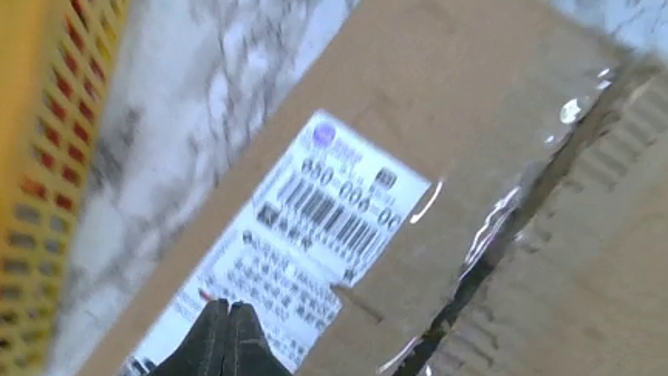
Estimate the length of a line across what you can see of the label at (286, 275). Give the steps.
Actual size ≈ 5.1 cm
Endpoints: (225, 230), (338, 314)
Apparent size = √((338 − 225)² + (314 − 230)²) = 141 px
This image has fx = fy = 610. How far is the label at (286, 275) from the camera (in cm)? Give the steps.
Distance = focal length × actual size ÷ apparent size = 610 × 5.1 ÷ 141 = 22.1 cm
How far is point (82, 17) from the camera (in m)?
0.363
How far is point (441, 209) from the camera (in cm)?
21.4
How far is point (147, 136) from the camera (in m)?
0.431
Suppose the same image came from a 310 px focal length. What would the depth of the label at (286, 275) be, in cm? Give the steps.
Distance = focal length × actual size ÷ apparent size = 310 × 5.1 ÷ 141 = 11.2 cm
